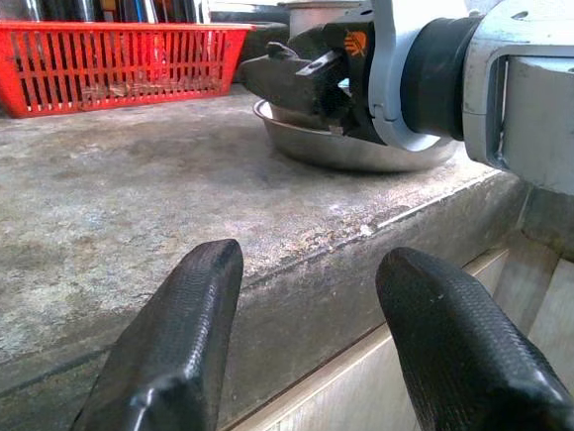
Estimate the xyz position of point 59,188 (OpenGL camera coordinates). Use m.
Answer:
(-0.132, 0.016, -0.231)

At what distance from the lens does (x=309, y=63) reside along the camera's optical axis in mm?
190

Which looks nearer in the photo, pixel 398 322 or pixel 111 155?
pixel 398 322

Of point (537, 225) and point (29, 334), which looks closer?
point (29, 334)

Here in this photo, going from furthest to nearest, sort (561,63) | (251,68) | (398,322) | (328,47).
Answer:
(251,68)
(328,47)
(561,63)
(398,322)

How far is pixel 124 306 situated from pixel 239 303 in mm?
42

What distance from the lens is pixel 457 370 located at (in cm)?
6.4

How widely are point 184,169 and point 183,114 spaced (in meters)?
0.170

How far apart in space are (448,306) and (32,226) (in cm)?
19.2

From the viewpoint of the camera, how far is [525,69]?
0.122 m

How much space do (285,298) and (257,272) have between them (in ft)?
0.068

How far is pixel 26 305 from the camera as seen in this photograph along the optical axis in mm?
137

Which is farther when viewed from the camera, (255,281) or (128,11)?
(128,11)

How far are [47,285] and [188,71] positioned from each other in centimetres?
37.3

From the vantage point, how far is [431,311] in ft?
0.245

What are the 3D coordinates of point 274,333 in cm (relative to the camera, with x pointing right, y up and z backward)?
(-0.6, -5.3, -17.8)

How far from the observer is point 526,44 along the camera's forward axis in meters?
0.121

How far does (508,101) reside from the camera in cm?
13.2

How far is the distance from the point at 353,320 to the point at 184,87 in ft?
1.191

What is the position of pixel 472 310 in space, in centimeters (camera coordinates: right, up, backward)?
(3.1, -1.6, -6.8)

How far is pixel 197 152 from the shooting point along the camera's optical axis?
0.991 feet

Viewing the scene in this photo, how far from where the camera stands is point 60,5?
1.286ft

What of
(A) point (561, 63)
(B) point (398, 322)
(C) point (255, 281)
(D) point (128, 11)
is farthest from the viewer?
(D) point (128, 11)
